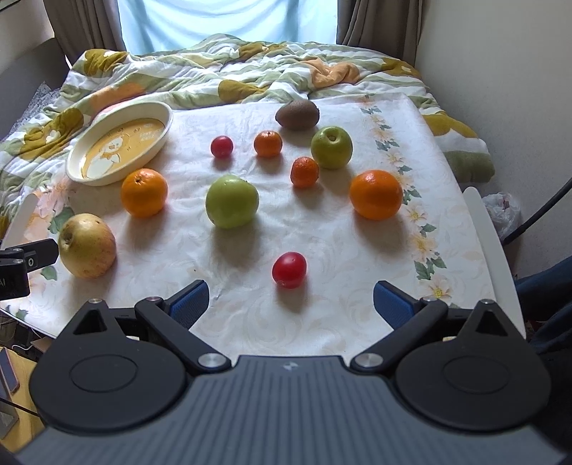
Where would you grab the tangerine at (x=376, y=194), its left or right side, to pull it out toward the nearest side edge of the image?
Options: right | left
right
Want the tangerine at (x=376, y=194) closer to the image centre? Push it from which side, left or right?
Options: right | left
right
